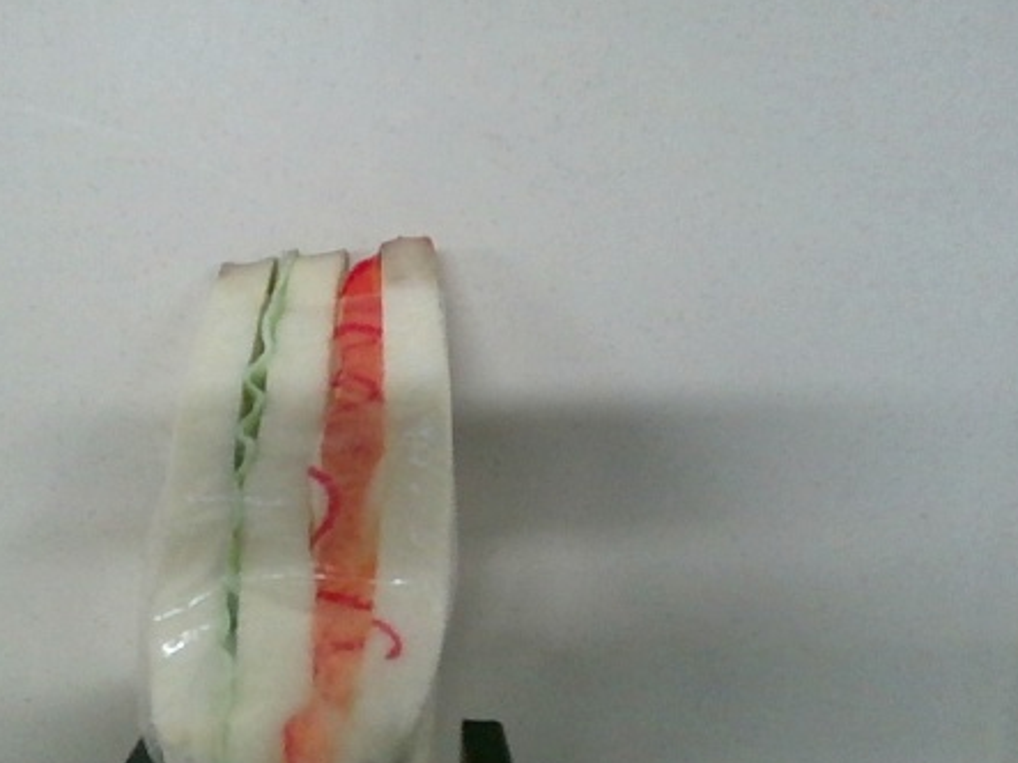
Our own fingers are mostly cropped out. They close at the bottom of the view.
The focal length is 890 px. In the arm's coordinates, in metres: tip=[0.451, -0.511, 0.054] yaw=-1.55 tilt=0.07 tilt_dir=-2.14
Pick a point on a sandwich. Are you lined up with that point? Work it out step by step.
Sandwich: at (311, 603)
Going straight down, the gripper lands at: (330, 761)
Error right in the image: about -0.002 m
Error up in the image: about 0.039 m
Image right, in the arm's axes = (cos(yaw), sin(yaw)) = (cos(-1.55), sin(-1.55)) = (0.021, -1.000)
Image up, in the arm's axes = (-sin(yaw), cos(yaw)) = (1.000, 0.021)
Move = error right * image right + error up * image up = -0.002 * (0.021, -1.000) + 0.039 * (1.000, 0.021) = (0.039, 0.003) m
New position = tip + move = (0.451, -0.511) + (0.039, 0.003) = (0.490, -0.508) m
Distance to move = sqrt(0.039^2 + 0.003^2) = 0.039 m
Lined up (within 0.02 m)? 0.039 >= 0.02, so no
